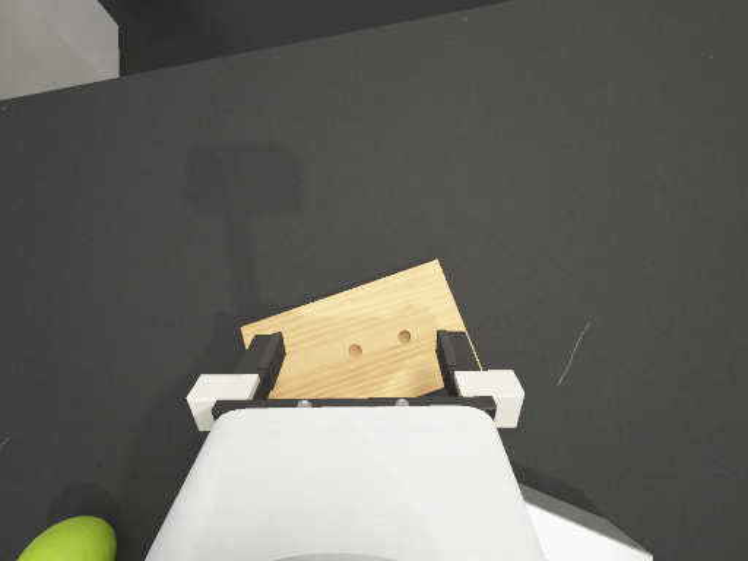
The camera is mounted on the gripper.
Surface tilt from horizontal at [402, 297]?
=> 0°
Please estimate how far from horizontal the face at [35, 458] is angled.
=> 0°
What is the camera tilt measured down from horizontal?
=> 77°
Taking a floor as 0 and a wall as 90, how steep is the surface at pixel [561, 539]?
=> 0°
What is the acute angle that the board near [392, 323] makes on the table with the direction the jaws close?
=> 18°
